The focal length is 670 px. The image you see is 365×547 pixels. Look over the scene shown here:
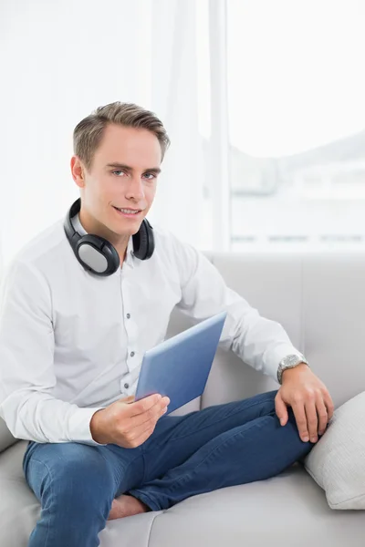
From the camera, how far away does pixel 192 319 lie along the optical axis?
1784 mm

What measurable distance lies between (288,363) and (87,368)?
0.47 m

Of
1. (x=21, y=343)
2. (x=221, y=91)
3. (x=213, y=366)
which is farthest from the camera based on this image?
(x=221, y=91)

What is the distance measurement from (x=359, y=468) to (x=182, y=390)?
39 centimetres

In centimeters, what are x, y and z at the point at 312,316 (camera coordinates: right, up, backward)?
(34, -11, -175)

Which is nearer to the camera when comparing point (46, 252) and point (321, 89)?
point (46, 252)

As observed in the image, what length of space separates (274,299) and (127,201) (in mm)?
514

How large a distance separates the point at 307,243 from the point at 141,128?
1.38 metres

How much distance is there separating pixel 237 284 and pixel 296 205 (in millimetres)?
1065

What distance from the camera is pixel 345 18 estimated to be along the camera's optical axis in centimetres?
253

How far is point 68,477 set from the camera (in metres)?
1.21

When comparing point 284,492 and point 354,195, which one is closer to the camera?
point 284,492

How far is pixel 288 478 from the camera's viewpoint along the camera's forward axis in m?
1.49

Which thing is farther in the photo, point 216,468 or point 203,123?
point 203,123

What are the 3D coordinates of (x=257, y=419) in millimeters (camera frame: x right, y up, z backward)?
(169, -329, -1496)

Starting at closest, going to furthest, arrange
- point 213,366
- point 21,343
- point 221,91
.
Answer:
1. point 21,343
2. point 213,366
3. point 221,91

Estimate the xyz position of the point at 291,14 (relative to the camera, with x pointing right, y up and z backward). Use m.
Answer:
(0.42, 0.99, -2.54)

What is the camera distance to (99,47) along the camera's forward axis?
2.39 meters

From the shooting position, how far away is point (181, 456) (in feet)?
5.04

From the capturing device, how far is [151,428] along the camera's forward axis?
1298 mm

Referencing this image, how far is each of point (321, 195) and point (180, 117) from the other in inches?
28.1

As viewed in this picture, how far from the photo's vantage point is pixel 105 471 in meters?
1.25

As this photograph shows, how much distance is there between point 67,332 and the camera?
4.88ft
